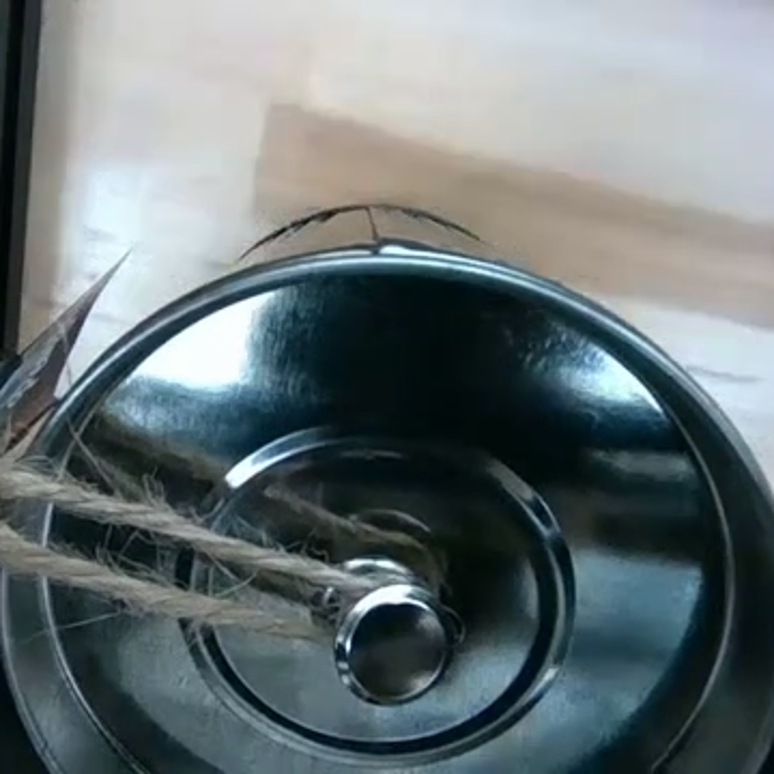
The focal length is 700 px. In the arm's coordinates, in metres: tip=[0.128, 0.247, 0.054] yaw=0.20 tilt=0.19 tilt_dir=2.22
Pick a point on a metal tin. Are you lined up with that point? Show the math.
Metal tin: pixel (388, 517)
Where the gripper would land: (360, 516)
Offset right in the image ≈ 0.003 m
Offset up in the image ≈ 0.011 m
Image right, in the arm's axes = (cos(yaw), sin(yaw)) = (cos(0.20), sin(0.20)) = (0.980, 0.199)
Image up, in the arm's axes = (-sin(yaw), cos(yaw)) = (-0.199, 0.980)
Move = offset right · image right + offset up · image up = 0.003 · (0.980, 0.199) + 0.011 · (-0.199, 0.980) = (0.001, 0.011) m
New position = tip + move = (0.128, 0.247) + (0.001, 0.011) = (0.129, 0.258) m
Distance to move = √(0.001² + 0.011²) = 0.011 m
Lined up (within 0.02 m)? 0.011 < 0.02, so yes
